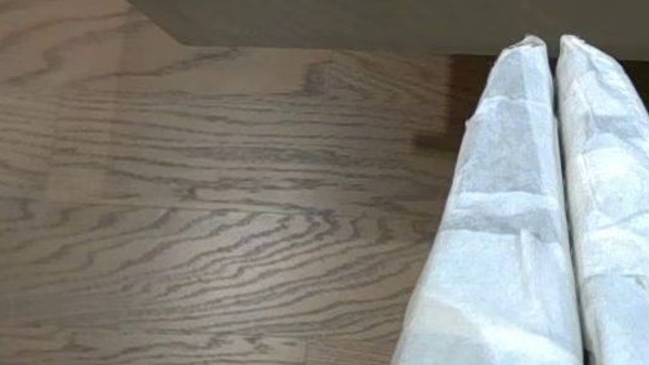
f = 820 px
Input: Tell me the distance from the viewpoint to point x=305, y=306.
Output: About 91.6 centimetres from the camera.
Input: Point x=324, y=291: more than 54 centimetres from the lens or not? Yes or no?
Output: yes
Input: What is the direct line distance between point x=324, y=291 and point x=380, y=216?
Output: I get 10.0 centimetres.
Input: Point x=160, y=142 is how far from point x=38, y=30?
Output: 20.4 centimetres
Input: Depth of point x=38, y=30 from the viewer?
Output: Looks like 102.5 centimetres.
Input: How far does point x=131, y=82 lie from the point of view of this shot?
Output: Looks like 99.3 centimetres.
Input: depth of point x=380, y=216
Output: It's about 91.5 centimetres away.
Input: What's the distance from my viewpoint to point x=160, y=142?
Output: Estimated at 97.6 centimetres.
